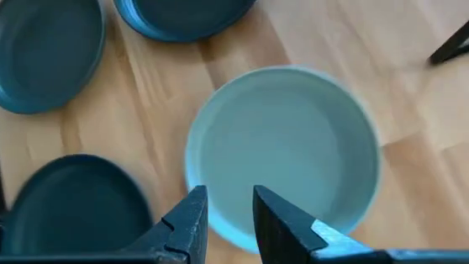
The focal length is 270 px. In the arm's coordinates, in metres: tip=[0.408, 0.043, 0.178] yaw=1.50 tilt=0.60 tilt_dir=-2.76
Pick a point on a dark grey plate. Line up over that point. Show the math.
Dark grey plate: at (44, 35)
Where the gripper would land: (267, 198)
Gap right in the image: about -0.300 m
Gap up in the image: about 0.226 m
Image right, in the arm's axes = (cos(yaw), sin(yaw)) = (cos(1.50), sin(1.50)) = (0.071, 0.997)
Image up, in the arm's axes = (-sin(yaw), cos(yaw)) = (-0.997, 0.071)
Move = gap right * image right + gap up * image up = -0.300 * (0.071, 0.997) + 0.226 * (-0.997, 0.071) = (-0.247, -0.283) m
Goal = tip + move = (0.408, 0.043) + (-0.247, -0.283) = (0.161, -0.240) m
Distance to move = sqrt((-0.247)^2 + (-0.283)^2) = 0.376 m
Lined up to begin with (within 0.02 m)? 0.376 >= 0.02, so no
